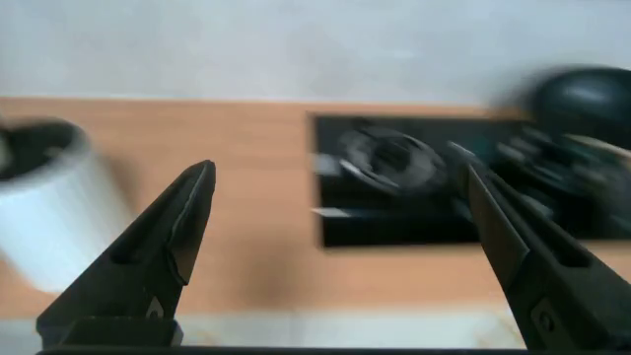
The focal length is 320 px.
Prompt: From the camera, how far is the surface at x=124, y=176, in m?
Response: approx. 0.635 m

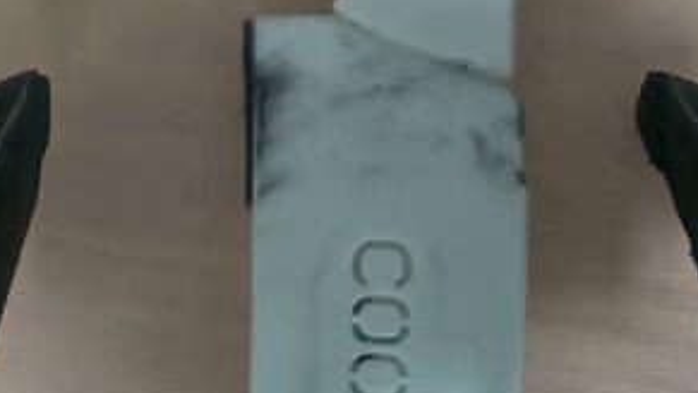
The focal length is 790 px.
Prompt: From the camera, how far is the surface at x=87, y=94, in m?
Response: approx. 0.151 m

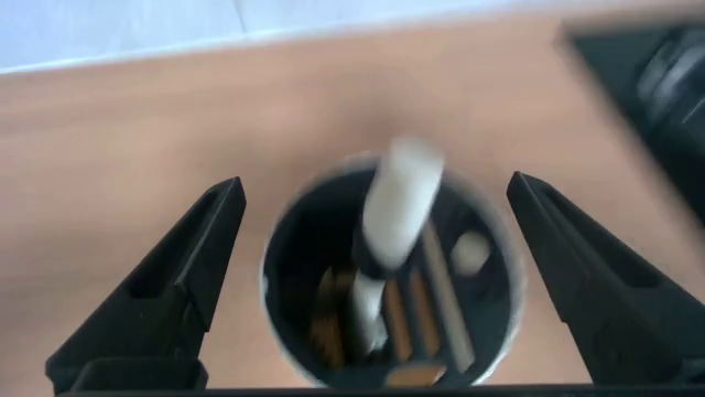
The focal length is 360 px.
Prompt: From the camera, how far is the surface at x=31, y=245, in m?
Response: approx. 0.420 m

